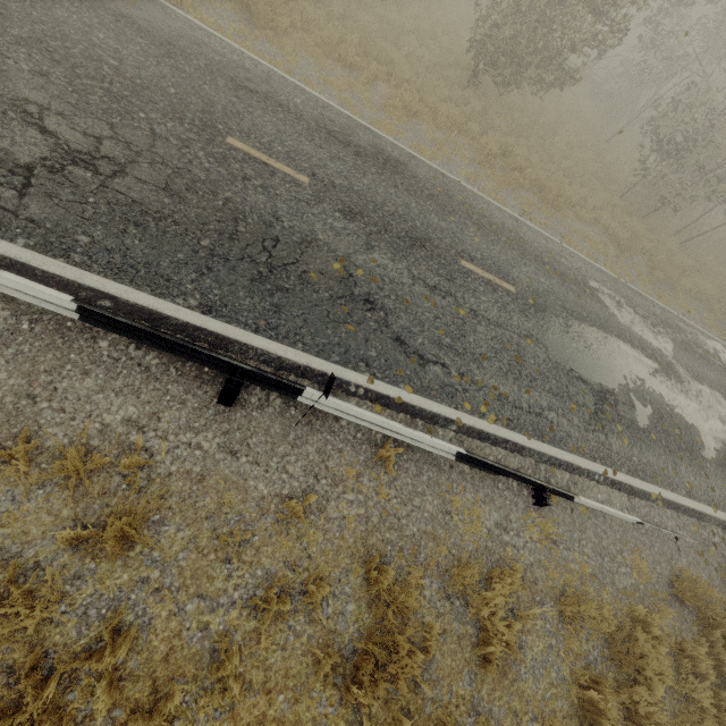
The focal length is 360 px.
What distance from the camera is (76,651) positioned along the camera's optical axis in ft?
9.63

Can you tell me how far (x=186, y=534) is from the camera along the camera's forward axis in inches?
142

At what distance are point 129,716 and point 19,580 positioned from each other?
4.65ft

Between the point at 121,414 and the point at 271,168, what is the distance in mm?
4842

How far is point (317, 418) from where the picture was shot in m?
4.83

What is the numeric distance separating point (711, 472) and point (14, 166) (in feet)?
45.2

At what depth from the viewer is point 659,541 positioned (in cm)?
674

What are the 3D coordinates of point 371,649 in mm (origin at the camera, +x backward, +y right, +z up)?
(-3707, 87, -2925)

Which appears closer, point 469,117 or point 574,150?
point 469,117

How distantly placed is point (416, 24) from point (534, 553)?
19.3 metres

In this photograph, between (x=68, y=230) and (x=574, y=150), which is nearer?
(x=68, y=230)

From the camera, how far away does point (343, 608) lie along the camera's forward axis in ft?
12.8

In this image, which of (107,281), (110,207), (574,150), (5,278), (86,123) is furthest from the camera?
(574,150)

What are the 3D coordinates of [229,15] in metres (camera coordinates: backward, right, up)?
(-8.99, -3.30, 8.61)

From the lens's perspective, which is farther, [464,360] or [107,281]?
[464,360]

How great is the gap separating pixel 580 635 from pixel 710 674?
2494 mm

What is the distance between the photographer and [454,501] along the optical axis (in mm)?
5164

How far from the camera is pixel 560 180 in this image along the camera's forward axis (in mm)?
12516

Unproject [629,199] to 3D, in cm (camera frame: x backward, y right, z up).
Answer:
(-1670, 1224, 754)

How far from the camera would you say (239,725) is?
10.5 feet

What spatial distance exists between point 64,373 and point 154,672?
2.94 meters

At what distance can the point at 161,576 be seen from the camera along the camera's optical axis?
133 inches

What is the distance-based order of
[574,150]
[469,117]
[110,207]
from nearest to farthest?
1. [110,207]
2. [469,117]
3. [574,150]
